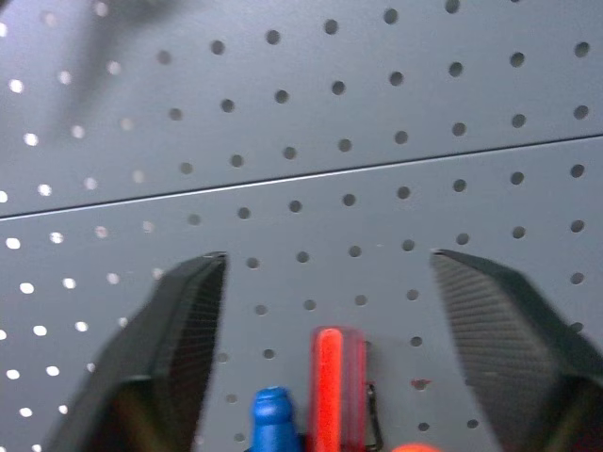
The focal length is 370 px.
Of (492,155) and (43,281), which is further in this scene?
(43,281)

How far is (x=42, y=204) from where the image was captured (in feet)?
0.620

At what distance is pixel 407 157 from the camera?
0.552 ft

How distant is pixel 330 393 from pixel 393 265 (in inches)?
2.53

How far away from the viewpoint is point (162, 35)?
0.171m

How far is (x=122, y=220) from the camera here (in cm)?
18.6

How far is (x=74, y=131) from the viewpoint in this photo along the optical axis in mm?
182

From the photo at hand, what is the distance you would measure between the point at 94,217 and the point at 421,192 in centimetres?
16.1

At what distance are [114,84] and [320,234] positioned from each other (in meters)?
0.122

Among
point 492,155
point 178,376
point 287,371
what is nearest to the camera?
point 178,376

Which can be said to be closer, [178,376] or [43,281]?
[178,376]

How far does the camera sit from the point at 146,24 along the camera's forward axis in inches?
6.71

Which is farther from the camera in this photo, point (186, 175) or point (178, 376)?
point (186, 175)

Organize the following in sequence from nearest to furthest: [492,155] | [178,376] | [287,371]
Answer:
[178,376] < [492,155] < [287,371]

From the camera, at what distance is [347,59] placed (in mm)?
166

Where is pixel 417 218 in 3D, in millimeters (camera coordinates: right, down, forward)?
(53, -5, 172)

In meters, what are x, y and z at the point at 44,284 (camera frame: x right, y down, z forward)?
(-0.137, 0.030, 0.197)

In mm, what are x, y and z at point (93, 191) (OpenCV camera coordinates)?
(-104, -19, 186)

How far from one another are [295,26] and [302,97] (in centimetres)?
3.1

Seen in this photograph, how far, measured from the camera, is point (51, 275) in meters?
0.195

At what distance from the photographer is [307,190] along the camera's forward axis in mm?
175

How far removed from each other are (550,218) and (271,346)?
0.476 ft

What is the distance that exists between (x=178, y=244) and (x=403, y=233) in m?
0.110
